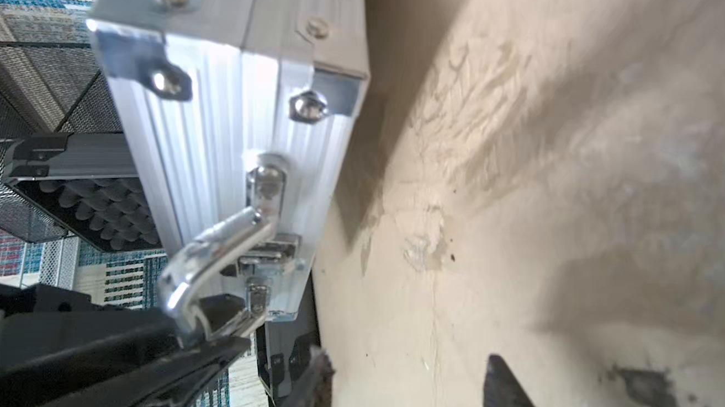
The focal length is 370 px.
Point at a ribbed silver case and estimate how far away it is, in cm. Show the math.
Position in the image: (227, 21)
Opposite edges: (109, 85), (367, 70)
Span in the image = sqrt((367 - 109)^2 + (85 - 70)^2) = 258 px
Physical span ≈ 6.6 cm
Distance from the camera = focal length * physical span / span in the image = 370 * 6.6 / 258 = 9.5 cm
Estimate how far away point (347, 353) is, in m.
0.300
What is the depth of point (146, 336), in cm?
14.8
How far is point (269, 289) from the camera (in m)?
0.168
